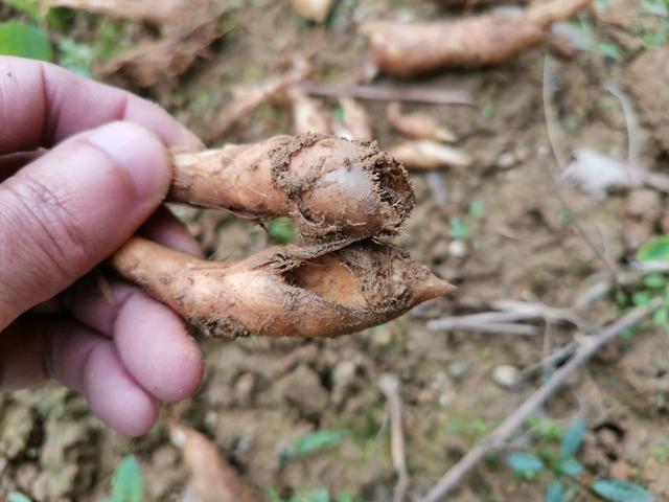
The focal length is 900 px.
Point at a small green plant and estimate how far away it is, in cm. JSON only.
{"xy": [313, 445], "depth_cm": 24.3}
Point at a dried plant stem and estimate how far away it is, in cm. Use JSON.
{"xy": [562, 164], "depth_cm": 27.8}
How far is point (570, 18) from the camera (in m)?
0.298
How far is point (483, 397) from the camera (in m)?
0.252
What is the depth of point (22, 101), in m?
0.216
